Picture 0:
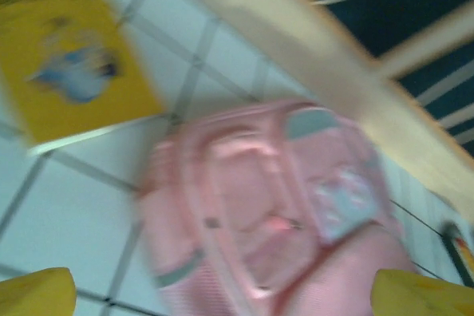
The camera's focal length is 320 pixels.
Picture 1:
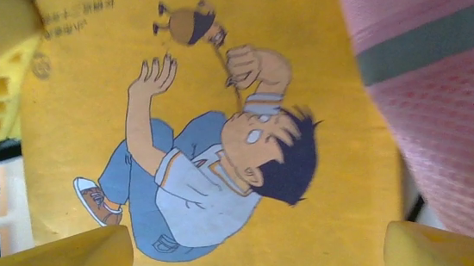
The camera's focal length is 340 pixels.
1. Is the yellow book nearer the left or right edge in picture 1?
right
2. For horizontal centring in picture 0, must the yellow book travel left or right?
right
